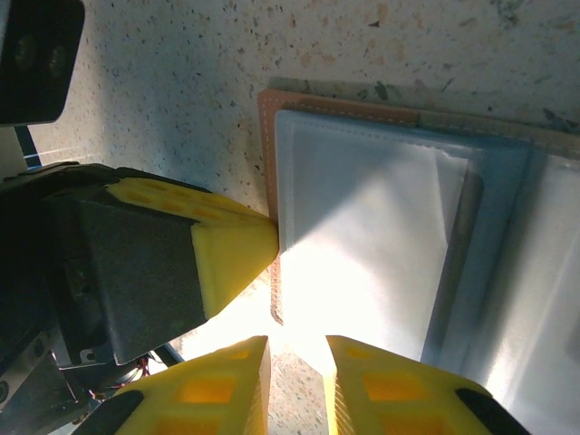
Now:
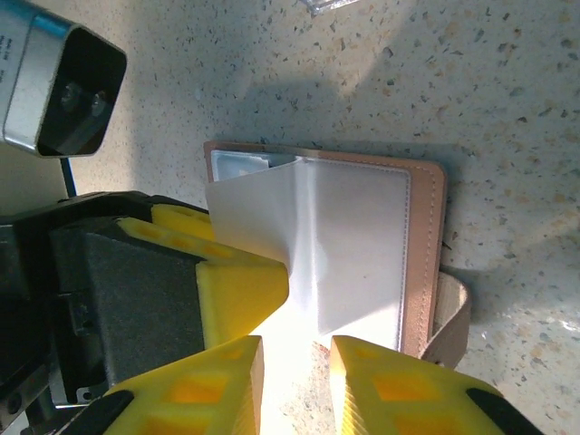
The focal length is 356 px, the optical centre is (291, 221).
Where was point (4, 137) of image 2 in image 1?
moved
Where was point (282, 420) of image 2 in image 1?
out of view
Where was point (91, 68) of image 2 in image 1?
moved
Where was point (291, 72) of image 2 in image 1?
out of view
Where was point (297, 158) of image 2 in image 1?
moved
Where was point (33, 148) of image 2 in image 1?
moved
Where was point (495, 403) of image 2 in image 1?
on the gripper
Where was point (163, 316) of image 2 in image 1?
moved
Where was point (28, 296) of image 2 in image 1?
moved
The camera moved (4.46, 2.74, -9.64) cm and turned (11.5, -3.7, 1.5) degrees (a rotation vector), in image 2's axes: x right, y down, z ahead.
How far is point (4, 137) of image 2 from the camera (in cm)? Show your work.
Match in image 1: it moved, so can't triangulate
Estimated depth ~ 11.1 cm
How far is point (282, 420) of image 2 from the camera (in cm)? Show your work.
Match in image 1: out of view, so can't triangulate
Estimated depth ~ 25.4 cm
